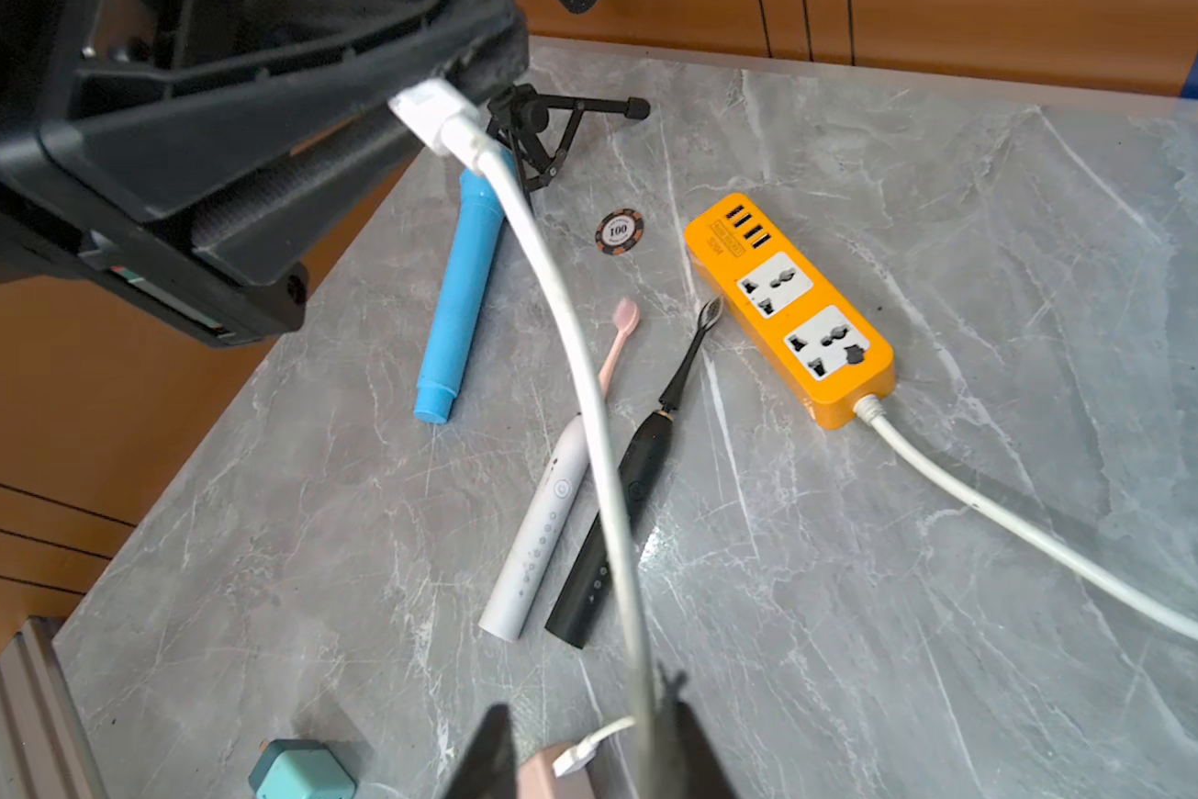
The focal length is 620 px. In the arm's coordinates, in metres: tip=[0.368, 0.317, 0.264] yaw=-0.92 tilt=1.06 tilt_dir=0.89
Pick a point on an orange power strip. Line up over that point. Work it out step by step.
Orange power strip: at (792, 302)
Where the gripper would land: (800, 775)
Offset right in the picture ≈ 0.037 m
Offset up in the picture ≈ 0.222 m
Picture right, in the arm's axes = (cos(yaw), sin(yaw)) = (cos(-0.92), sin(-0.92)) = (0.606, -0.796)
Picture up, in the arm's axes = (-sin(yaw), cos(yaw)) = (0.796, 0.606)
Move = offset right · picture right + offset up · picture up = 0.037 · (0.606, -0.796) + 0.222 · (0.796, 0.606) = (0.199, 0.105) m
Target = tip + move = (0.368, 0.317) + (0.199, 0.105) = (0.567, 0.422) m
Length of the move = √(0.199² + 0.105²) = 0.225 m
Lined up already (within 0.02 m)? 0.225 ≥ 0.02, so no
